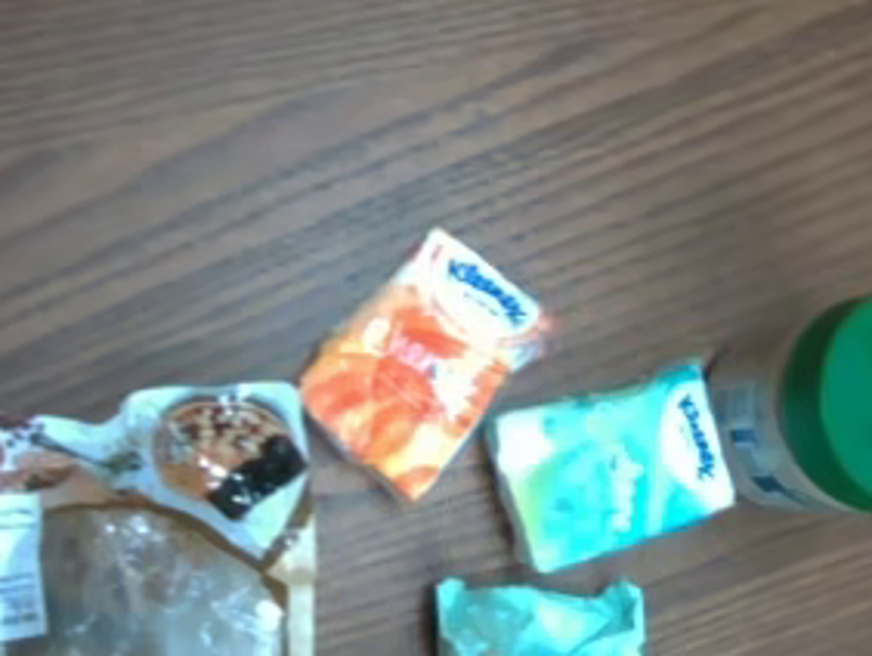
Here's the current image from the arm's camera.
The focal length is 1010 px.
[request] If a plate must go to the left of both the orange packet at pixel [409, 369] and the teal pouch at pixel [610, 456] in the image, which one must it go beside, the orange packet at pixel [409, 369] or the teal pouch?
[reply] The orange packet.
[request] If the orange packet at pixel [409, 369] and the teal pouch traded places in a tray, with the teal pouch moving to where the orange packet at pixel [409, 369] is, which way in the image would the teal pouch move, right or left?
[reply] Left.
